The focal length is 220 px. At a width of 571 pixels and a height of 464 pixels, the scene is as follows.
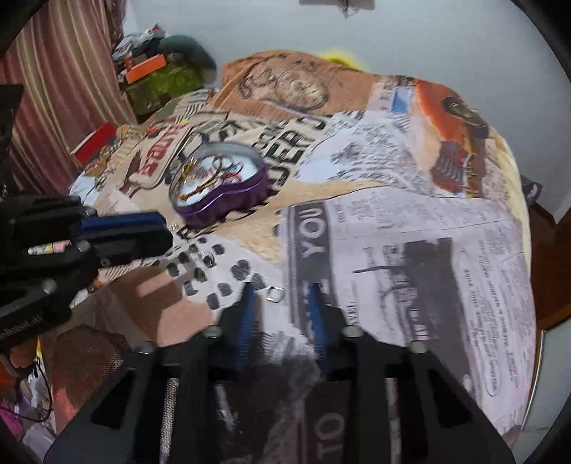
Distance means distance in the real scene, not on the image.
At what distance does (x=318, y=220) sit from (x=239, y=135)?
0.221 metres

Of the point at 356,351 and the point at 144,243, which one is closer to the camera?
the point at 356,351

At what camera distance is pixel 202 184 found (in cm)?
20.6

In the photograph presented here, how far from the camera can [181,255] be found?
5.76 inches

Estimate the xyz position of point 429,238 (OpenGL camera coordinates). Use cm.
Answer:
(12.1, -0.2, -14.7)

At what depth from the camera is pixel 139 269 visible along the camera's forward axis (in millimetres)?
147

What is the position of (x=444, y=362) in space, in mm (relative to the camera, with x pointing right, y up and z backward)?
(112, -85, -97)

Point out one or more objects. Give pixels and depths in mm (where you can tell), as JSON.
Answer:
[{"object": "striped curtain", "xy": [60, 71]}, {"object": "cluttered green box", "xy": [160, 82], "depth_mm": 1054}, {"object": "small silver ring", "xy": [274, 293]}]

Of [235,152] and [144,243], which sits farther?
[235,152]

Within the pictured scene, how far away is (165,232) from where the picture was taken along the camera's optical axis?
0.105 m

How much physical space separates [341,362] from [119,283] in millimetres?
166

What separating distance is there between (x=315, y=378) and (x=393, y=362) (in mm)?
49

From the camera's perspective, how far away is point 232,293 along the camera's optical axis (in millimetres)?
132

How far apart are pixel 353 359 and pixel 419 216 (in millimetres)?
143

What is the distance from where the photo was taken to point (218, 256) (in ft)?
0.471

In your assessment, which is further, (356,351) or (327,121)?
(327,121)

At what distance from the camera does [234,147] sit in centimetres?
22.8

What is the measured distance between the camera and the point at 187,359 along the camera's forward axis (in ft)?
0.204
